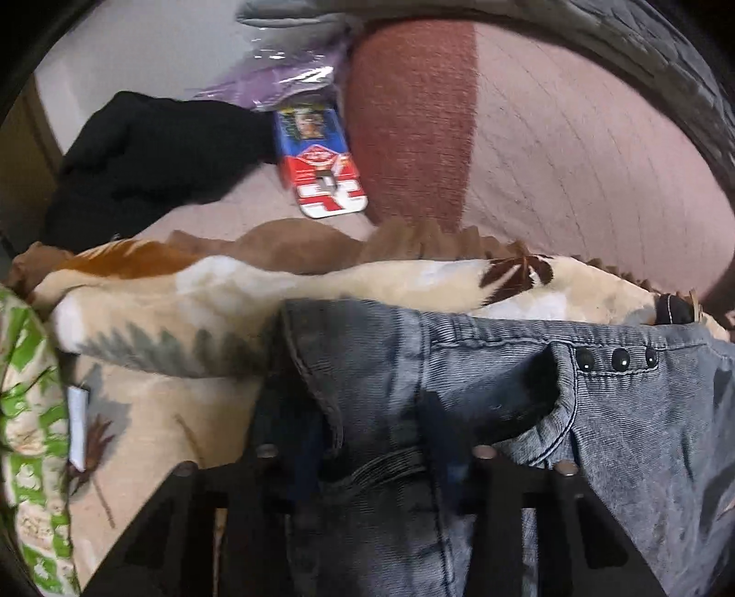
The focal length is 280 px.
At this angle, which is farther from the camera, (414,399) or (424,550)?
(414,399)

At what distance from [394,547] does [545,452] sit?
59mm

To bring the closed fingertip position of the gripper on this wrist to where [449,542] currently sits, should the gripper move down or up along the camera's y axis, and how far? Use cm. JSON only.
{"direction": "down", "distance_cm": 3.2}

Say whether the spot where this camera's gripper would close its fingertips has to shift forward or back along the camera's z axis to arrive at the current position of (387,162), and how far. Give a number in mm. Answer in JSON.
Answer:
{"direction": "forward", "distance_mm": 73}

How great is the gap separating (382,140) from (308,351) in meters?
0.192

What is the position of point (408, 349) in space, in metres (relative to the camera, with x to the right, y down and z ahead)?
(0.013, 0.009, 0.097)

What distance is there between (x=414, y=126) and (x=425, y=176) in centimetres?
4.2

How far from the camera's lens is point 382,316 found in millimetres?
99

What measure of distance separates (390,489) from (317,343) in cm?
5.4

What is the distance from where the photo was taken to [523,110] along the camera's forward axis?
0.139 metres

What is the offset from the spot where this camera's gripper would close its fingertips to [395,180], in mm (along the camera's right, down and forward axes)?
(19, -148, 72)

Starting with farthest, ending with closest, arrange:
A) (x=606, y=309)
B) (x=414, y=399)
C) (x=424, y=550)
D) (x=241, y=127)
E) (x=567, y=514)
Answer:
1. (x=241, y=127)
2. (x=606, y=309)
3. (x=414, y=399)
4. (x=424, y=550)
5. (x=567, y=514)

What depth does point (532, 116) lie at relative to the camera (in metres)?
0.140

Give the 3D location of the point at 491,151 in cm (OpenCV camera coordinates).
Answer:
(9.0, -12.9, 16.8)

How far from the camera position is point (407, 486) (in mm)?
76

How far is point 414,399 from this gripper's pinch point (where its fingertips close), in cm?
4.2

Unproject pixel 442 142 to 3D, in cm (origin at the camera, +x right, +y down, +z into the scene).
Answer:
(5.3, -13.6, 17.6)

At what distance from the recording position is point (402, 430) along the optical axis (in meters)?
0.087

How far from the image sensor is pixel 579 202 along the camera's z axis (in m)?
0.170

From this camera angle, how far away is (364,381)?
3.63 inches

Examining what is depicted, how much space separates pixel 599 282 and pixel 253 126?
0.925 feet

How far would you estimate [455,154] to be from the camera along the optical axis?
178 mm

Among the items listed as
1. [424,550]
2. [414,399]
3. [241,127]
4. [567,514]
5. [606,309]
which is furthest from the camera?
[241,127]

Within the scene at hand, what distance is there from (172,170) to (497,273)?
0.240 meters

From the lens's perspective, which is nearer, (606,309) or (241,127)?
(606,309)

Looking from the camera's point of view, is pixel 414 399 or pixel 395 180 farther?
pixel 395 180

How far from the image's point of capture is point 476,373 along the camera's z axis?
0.331ft
